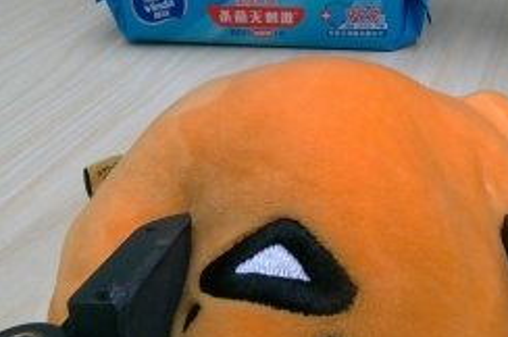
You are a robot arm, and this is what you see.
If you covered the left half of this photo with your hand, would most of the blue pack still be visible?
yes
If this photo were flipped upside down, would the stitched black eye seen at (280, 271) appear below the blue pack?
no
Moving the blue pack which way, left or right, would make it more off-centre in the picture?
right
Does reaching the stitched black eye with the camera take a longer move than reaching the blue pack?
no
